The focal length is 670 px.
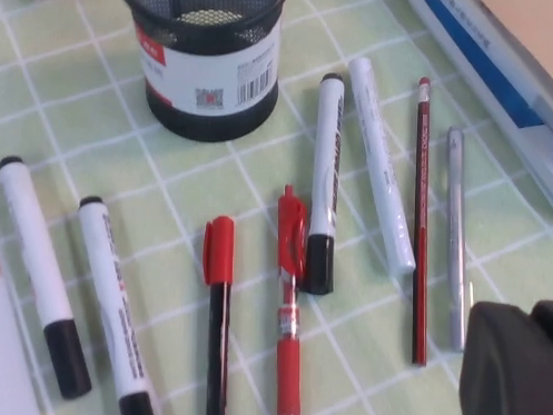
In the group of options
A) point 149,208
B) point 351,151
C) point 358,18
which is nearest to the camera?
point 149,208

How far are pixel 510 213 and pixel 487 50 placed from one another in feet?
0.343

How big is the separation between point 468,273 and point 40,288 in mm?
229

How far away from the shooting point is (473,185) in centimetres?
40.2

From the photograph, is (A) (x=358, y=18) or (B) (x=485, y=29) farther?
(A) (x=358, y=18)

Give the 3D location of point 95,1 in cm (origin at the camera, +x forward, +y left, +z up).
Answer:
(45.7, 12.2, 13.9)

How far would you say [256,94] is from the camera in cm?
38.4

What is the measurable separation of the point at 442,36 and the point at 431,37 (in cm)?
1.1

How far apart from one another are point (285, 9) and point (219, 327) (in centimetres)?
23.3

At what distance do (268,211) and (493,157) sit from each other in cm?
14.1

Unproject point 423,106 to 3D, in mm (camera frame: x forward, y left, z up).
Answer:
(420, -91, 63)

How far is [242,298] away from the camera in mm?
361

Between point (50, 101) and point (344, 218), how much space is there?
0.639 feet

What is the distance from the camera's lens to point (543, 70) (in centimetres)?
39.4

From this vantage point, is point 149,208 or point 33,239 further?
point 149,208

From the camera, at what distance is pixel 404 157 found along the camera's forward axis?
16.08 inches

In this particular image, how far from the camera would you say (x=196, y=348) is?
1.135ft

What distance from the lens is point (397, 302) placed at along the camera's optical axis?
14.32 inches

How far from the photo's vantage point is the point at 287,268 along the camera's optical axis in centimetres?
35.8

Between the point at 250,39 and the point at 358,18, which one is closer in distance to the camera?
the point at 250,39

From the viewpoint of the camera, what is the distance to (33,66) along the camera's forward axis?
1.407ft

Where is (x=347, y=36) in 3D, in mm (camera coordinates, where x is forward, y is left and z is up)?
(452, -47, 114)

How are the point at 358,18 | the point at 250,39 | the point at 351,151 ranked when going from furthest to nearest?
the point at 358,18 > the point at 351,151 > the point at 250,39
